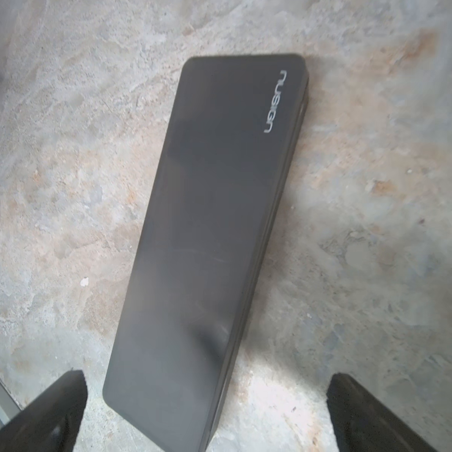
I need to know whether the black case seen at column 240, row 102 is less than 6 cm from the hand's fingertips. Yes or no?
no

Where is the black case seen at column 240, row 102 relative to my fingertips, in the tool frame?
right: 1.7 cm, then up: 8.6 cm, then forward: 8.9 cm

